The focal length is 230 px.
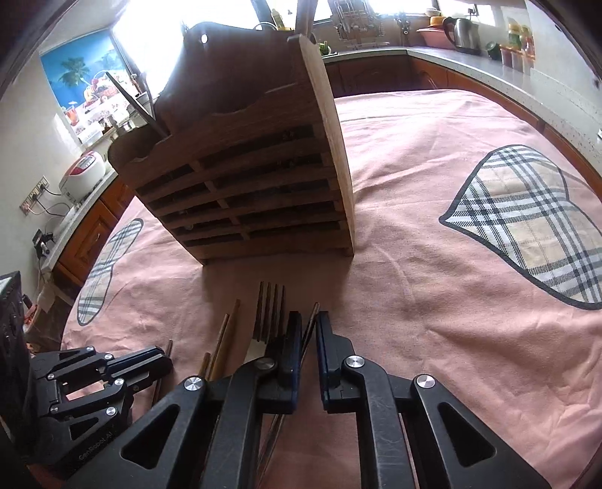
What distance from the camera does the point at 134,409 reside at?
4.83 inches

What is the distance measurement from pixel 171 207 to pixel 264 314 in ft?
0.328

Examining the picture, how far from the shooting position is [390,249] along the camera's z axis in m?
0.151

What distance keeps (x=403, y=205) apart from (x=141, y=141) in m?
0.211

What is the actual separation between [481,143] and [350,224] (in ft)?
0.708

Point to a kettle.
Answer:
[465,34]

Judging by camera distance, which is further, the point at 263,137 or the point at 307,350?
the point at 307,350

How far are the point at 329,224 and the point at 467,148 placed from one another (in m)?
0.202

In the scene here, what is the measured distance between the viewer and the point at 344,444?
87 millimetres

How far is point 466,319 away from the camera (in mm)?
105

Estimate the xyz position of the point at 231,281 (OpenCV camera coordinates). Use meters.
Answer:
(-0.058, 0.019, 0.174)

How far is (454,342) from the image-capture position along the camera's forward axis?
10.1 cm

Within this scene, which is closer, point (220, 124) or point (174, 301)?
point (220, 124)

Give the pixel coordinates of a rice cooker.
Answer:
(84, 174)

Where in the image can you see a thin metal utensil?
[312, 318]

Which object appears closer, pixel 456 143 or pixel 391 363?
pixel 391 363

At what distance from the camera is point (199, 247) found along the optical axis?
0.178 meters

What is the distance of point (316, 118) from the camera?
0.086 m

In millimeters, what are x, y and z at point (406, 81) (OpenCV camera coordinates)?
(495, -868, 812)

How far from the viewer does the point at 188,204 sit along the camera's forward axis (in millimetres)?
138
